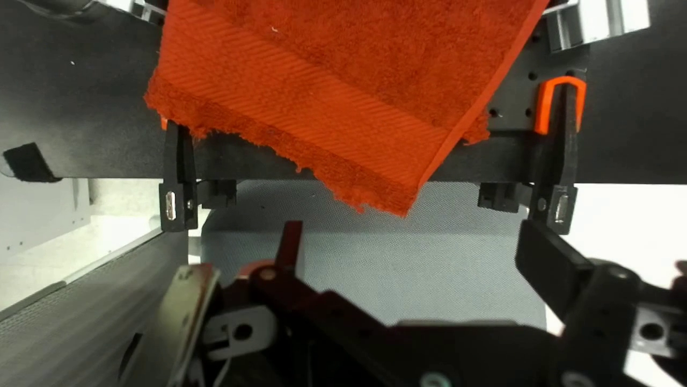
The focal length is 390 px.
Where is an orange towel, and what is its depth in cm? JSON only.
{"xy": [332, 70], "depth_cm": 26.7}
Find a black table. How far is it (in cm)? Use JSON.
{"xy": [86, 107], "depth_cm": 30.5}
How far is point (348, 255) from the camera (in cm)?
55.9
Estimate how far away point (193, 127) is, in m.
0.269
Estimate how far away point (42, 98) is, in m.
0.305
